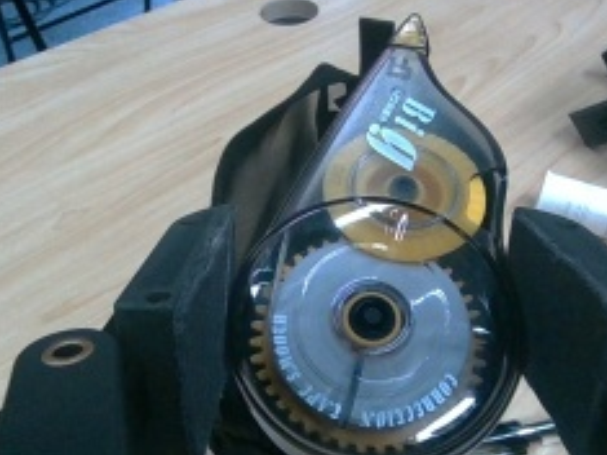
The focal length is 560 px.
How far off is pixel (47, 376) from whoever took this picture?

7 cm

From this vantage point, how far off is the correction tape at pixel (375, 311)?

9 cm

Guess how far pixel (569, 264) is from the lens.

8 cm

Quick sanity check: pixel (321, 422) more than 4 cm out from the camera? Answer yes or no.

yes

